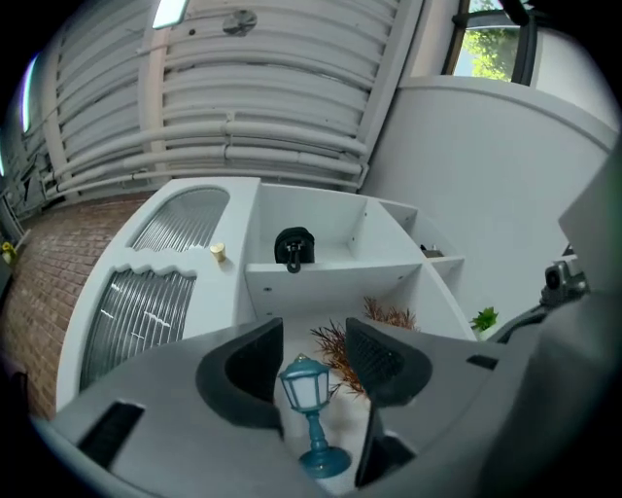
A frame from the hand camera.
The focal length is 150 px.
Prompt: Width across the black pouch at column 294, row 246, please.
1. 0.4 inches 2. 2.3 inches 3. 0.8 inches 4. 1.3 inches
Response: 2

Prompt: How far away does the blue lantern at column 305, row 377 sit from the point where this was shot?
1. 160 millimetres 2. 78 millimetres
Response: 1

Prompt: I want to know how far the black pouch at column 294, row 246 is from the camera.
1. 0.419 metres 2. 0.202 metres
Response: 2

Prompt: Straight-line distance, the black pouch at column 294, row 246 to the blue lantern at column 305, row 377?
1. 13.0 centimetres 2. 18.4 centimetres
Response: 2

